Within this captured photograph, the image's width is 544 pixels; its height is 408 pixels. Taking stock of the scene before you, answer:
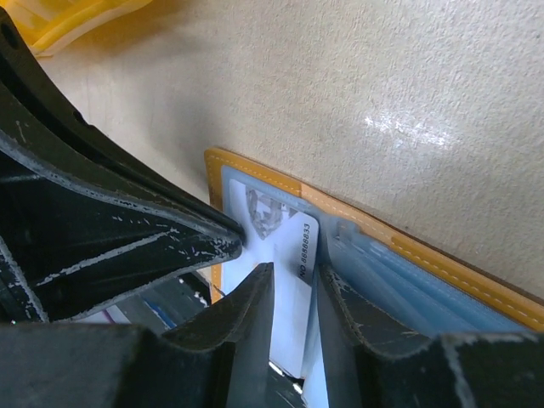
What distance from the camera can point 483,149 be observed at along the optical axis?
92mm

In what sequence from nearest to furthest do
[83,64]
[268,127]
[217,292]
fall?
[268,127]
[217,292]
[83,64]

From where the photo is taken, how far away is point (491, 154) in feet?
0.296

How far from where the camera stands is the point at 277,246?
0.158 metres

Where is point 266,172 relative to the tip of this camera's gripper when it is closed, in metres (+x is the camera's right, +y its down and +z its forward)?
(-0.011, -0.041, 0.006)

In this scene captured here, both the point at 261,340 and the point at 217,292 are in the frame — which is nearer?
the point at 261,340

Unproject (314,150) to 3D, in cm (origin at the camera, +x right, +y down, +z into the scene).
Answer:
(1.6, -2.0, 13.4)

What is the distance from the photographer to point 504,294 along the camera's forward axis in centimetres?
9.7

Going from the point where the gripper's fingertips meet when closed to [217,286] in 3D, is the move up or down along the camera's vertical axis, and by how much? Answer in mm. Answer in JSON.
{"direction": "down", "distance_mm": 21}

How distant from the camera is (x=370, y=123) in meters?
0.113

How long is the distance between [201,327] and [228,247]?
8.6 centimetres

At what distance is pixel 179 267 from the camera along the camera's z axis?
0.163 metres

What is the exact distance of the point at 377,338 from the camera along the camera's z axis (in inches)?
2.83

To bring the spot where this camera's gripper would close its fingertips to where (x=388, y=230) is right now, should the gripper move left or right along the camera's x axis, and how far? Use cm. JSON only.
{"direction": "right", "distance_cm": 2.9}

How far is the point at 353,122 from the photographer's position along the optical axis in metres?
0.118

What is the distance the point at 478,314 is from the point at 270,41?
0.112 metres

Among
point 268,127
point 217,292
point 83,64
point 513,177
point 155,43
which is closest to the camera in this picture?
point 513,177

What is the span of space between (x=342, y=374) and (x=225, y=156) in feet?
0.397

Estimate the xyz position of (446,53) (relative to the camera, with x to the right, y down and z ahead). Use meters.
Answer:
(0.044, -0.038, 0.090)

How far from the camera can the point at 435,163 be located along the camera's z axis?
0.335 feet

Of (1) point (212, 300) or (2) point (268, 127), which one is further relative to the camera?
(1) point (212, 300)

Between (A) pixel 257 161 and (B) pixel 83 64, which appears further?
(B) pixel 83 64

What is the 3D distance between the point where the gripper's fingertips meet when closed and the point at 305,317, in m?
0.026

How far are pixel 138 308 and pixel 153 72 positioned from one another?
0.755ft

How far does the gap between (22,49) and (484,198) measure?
0.152m

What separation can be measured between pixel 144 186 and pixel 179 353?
114mm

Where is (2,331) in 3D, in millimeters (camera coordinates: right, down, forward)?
(-25, 12, 35)
